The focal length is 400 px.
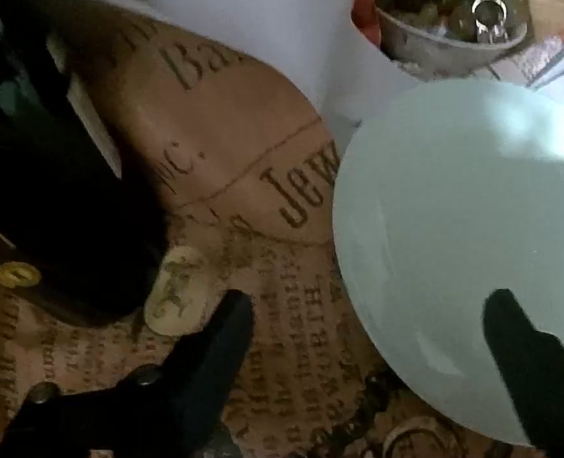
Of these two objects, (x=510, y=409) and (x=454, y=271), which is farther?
(x=454, y=271)

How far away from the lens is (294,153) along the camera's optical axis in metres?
0.14

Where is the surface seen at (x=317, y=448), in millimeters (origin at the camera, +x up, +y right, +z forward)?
(-75, 8, 120)

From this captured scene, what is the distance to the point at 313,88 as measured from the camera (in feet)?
0.45

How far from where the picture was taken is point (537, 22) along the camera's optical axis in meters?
0.25

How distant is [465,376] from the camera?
0.12 m

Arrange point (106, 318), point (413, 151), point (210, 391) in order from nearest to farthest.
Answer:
1. point (210, 391)
2. point (106, 318)
3. point (413, 151)

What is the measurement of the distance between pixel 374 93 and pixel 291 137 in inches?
2.60

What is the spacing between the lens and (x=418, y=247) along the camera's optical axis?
153 mm

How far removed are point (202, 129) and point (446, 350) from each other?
116mm

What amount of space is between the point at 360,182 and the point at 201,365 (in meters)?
0.10

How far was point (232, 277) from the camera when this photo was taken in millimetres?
153

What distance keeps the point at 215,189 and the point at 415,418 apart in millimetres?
109

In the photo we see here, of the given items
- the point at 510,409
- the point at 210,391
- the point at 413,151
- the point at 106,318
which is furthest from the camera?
the point at 413,151

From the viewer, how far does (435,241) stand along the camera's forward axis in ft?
0.51

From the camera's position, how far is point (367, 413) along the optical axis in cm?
12.5

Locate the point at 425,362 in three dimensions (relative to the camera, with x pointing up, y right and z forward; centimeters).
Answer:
(-4.6, 4.6, 12.2)

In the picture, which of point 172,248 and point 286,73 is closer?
point 286,73

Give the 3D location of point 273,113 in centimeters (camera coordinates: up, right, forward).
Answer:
(3.9, -0.4, 13.3)

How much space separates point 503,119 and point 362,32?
9.0cm

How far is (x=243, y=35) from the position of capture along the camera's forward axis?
120 millimetres

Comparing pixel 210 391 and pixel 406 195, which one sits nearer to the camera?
pixel 210 391

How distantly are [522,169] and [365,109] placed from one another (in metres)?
0.09
